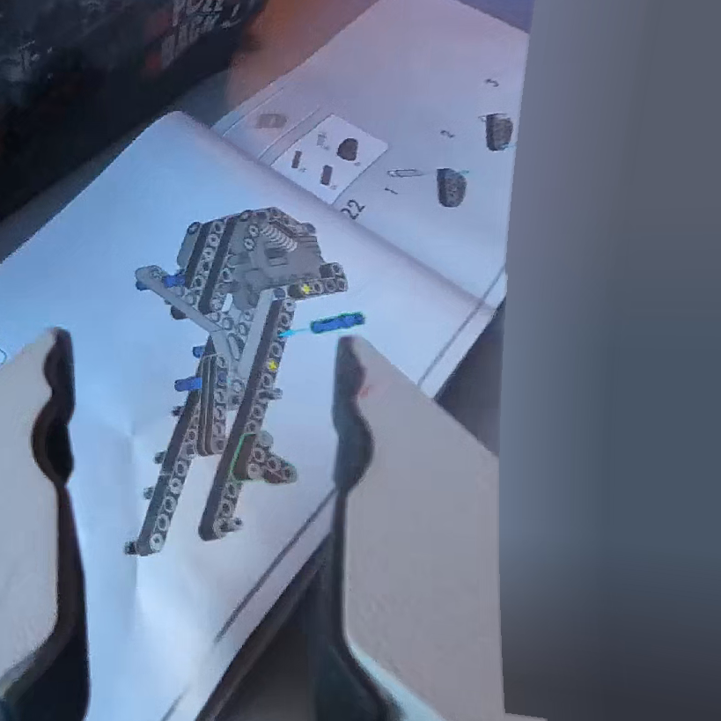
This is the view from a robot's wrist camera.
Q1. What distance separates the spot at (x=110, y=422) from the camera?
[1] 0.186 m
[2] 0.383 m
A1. 1

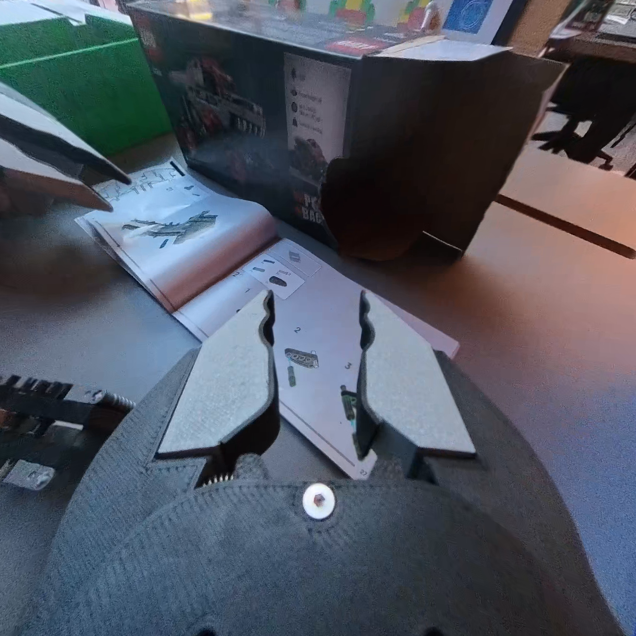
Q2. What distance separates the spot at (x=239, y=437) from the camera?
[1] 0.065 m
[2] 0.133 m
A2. 1

